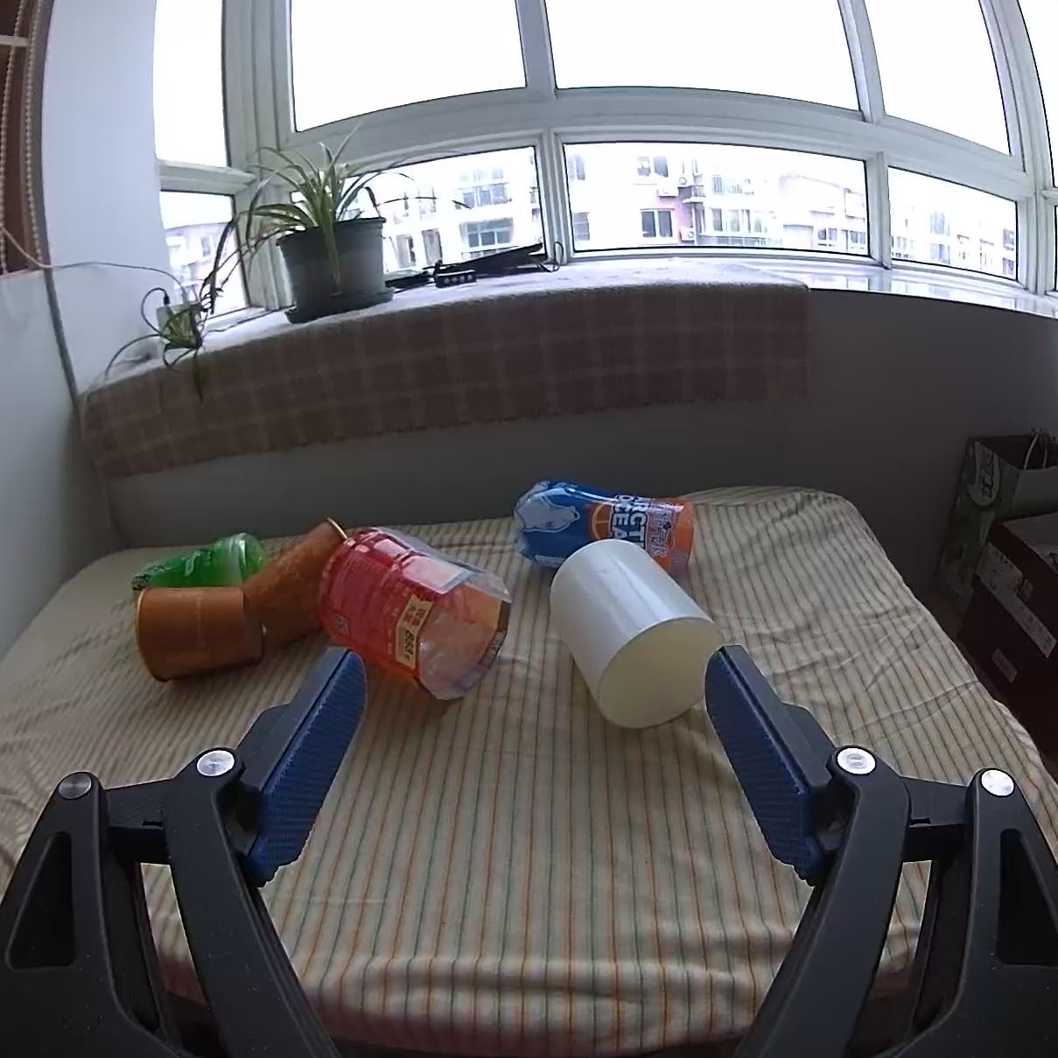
Input: A list sorted from nearest to farthest from the camera puts the white cup before the green bottle at (222, 564). Is that order correct or wrong?
Output: Correct.
Input: Suppose each object is pasted where the other one was. Is the white cup now to the right or left of the green bottle at (222, 564)?
Output: Left.
Input: Would the claim 'the green bottle at (222, 564) sits to the left of the white cup from the camera's view' be accurate?
Output: Yes.
